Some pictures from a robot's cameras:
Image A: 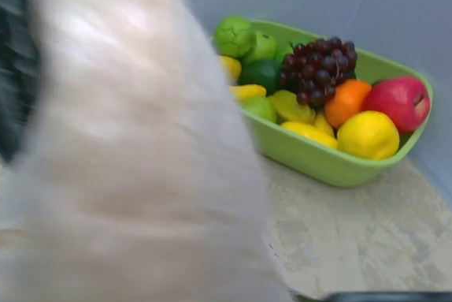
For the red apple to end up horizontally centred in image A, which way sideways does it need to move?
Left
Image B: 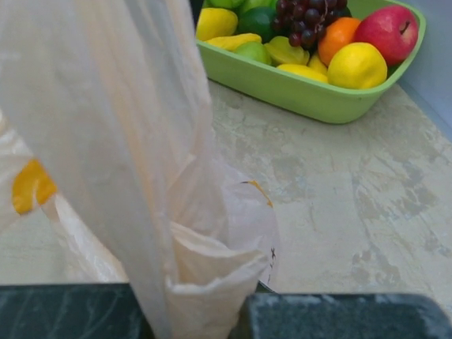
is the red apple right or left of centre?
Right
